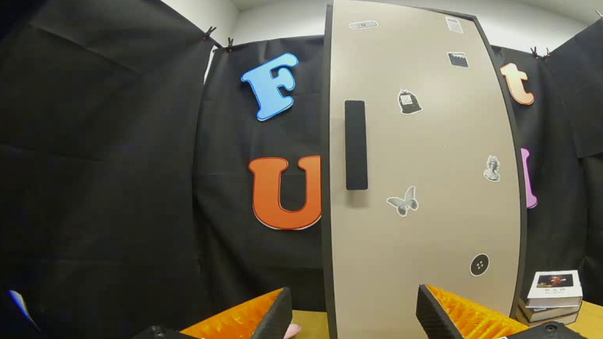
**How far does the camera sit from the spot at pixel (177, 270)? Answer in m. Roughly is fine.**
around 0.75 meters

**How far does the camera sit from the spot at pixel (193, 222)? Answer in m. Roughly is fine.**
around 0.88 meters

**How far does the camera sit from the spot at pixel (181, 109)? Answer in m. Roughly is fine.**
around 0.85 meters

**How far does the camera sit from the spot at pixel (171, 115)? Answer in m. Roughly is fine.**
around 0.81 meters

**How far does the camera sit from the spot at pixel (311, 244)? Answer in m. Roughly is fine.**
around 0.79 meters

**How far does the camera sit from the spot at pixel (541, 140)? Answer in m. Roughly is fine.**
around 0.71 meters

